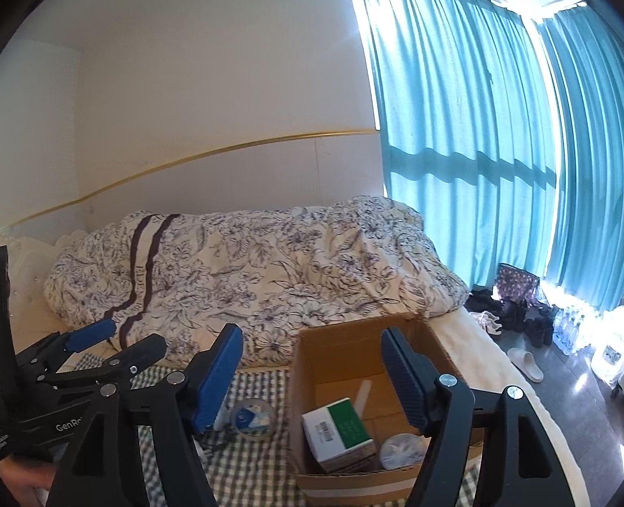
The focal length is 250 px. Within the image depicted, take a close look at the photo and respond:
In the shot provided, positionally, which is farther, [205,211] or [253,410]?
[205,211]

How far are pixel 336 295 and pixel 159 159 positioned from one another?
127.6 cm

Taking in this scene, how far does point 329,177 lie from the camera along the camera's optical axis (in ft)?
4.029

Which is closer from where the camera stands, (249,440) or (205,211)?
(249,440)

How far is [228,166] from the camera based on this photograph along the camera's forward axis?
1.206 m

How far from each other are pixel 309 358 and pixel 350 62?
133.6 cm

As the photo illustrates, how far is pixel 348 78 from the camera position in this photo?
1053 millimetres

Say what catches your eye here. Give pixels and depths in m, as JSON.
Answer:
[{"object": "green-and-white box", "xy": [339, 433], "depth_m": 0.271}, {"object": "cardboard box", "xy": [333, 348], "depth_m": 0.431}]

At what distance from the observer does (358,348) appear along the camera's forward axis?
43.4 cm

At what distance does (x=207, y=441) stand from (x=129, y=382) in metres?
0.384

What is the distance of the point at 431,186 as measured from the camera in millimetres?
1304

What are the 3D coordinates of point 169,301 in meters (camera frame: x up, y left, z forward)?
(-0.155, 0.469, 0.721)

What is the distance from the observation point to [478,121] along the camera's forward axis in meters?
1.134

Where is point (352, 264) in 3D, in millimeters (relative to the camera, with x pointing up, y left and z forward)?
(-29, -103, 645)

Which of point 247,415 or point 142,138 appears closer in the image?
point 247,415

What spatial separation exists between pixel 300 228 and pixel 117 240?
0.779 metres

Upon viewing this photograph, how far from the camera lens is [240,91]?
1082mm

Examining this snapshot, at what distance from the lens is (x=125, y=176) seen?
47.76 inches
